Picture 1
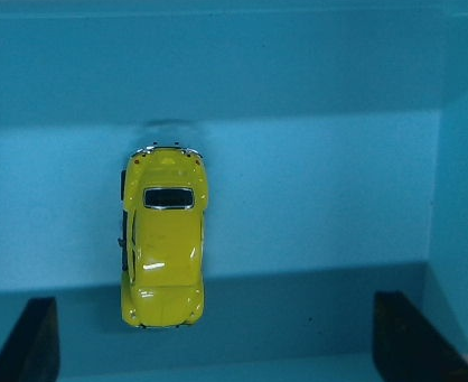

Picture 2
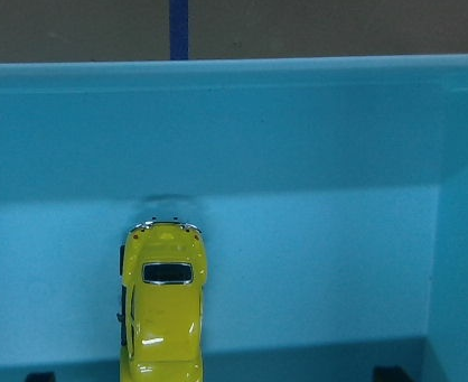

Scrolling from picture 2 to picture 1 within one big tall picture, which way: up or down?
down

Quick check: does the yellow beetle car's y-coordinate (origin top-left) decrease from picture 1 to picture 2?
no

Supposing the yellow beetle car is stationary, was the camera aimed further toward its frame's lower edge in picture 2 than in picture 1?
no

